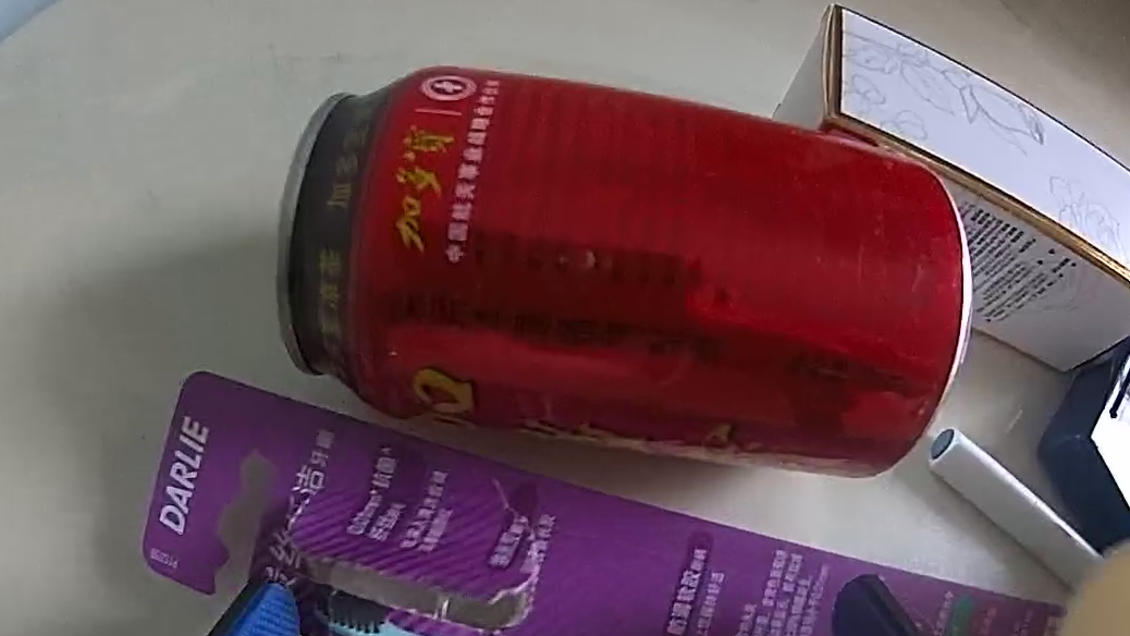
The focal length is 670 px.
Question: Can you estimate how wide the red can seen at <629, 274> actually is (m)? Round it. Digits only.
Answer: 0.05

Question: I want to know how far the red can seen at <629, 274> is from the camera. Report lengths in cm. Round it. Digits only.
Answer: 8

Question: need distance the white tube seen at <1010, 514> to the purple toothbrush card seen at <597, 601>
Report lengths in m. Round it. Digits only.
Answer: 0.11

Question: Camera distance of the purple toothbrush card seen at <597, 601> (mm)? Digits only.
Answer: 113

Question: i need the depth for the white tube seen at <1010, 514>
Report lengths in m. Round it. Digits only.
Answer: 0.14

